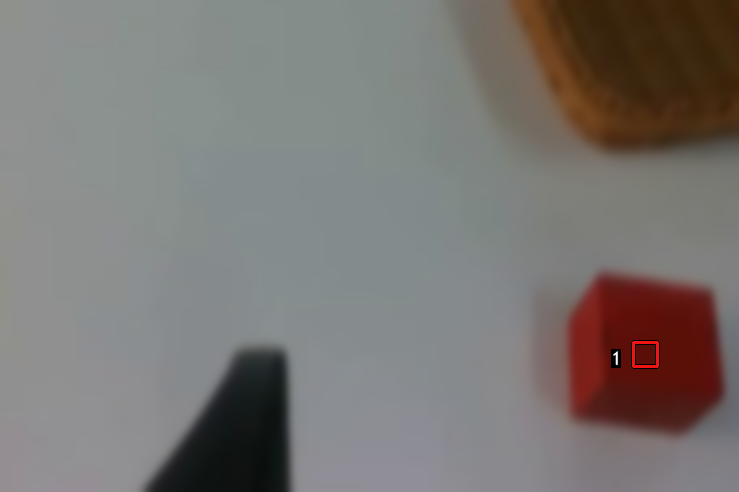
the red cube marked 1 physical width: 6.5 centimeters
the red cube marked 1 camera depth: 40.7 centimeters
